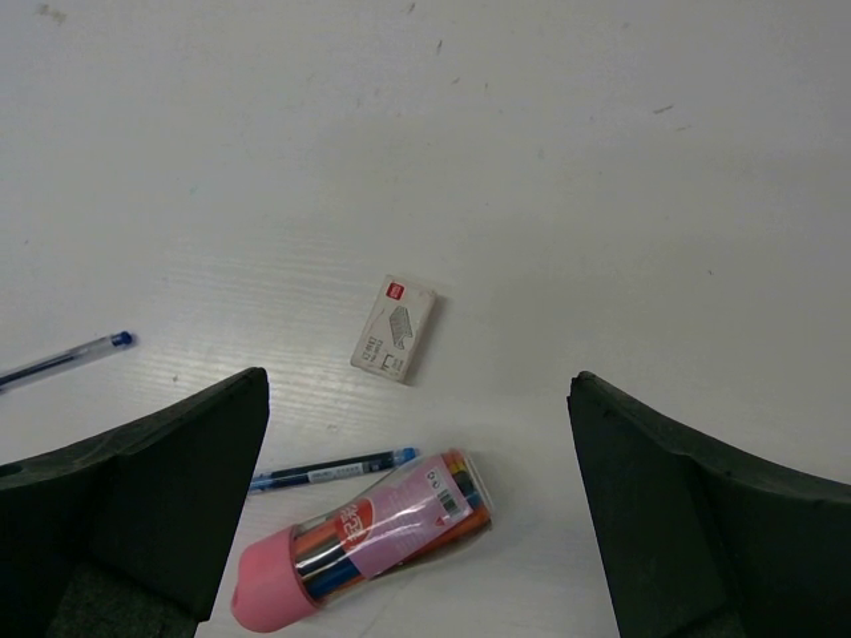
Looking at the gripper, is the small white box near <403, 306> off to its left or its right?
Confirmed: left.
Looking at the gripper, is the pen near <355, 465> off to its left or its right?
Confirmed: left.
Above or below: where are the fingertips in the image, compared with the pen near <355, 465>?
The fingertips appear above the pen near <355, 465> in the image.
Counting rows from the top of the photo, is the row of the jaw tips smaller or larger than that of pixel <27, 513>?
The row number is smaller for the jaw tips.
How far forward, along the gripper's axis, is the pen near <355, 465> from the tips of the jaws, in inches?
Roughly 1.4 inches.
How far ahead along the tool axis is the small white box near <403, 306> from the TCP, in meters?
Approx. 0.107 meters.
